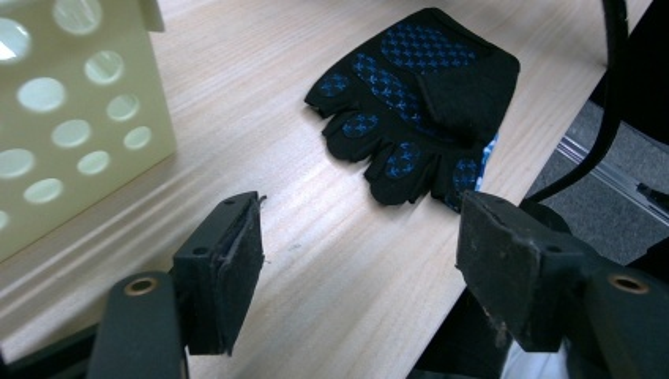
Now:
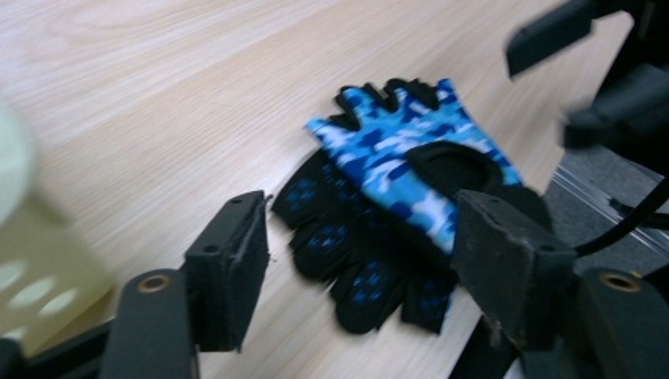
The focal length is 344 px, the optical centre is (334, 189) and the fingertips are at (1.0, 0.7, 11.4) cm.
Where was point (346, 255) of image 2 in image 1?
[379, 138]
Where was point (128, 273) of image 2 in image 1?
[186, 145]
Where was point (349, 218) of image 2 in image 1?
[381, 108]
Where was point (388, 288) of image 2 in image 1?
[421, 164]
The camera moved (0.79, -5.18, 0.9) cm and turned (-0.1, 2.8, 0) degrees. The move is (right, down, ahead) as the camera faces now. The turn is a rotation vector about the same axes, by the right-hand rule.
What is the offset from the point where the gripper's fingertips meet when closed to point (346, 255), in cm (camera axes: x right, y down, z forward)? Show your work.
Same point in image 1: (379, 138)
Lens distortion: small
Without the rotation = (379, 138) rotated by (0.1, -2.8, 0) degrees = (362, 138)
Disparity in y = 138 - 255 = -117 px
Pixels from centre = 138 - 189 = -51 px
Depth = (focal length * move down - pixels from centre * move ahead) / disparity = (344 * (-5.18) - (-51) * 0.9) / (-117) = (-1781.92 - (-45.9)) / (-117) = -1736.02 / (-117) = 14.8 cm
Right of the camera = (x - centre x) * depth / focal length = (346 - 334) * 14.8 / 344 = 0.5 cm
Down from the camera = (y - centre y) * depth / focal length = (255 - 189) * 14.8 / 344 = 2.8 cm
Offset = (right, down, depth) - fingertips = (0.5, 2.8, 14.8) - (1.0, 0.7, 11.4) = (-0.5, 2.1, 3.4) cm
Would the fingertips close on that exact spot? no
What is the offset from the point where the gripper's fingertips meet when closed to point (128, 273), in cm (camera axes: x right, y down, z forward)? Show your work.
Same point in image 1: (186, 145)
Lens distortion: small
Without the rotation = (186, 145) rotated by (0.1, -2.8, 0) degrees = (166, 143)
Disparity in y = 143 - 273 = -130 px
Pixels from centre = 143 - 189 = -46 px
Depth = (focal length * move down - pixels from centre * move ahead) / disparity = (344 * (-5.18) - (-46) * 0.9) / (-130) = (-1781.92 - (-41.4)) / (-130) = -1740.52 / (-130) = 13.4 cm
Right of the camera = (x - centre x) * depth / focal length = (128 - 334) * 13.4 / 344 = -8.0 cm
Down from the camera = (y - centre y) * depth / focal length = (273 - 189) * 13.4 / 344 = 3.3 cm
Offset = (right, down, depth) - fingertips = (-8.0, 3.3, 13.4) - (1.0, 0.7, 11.4) = (-9.0, 2.6, 2.0) cm
Would the fingertips close on that exact spot? no
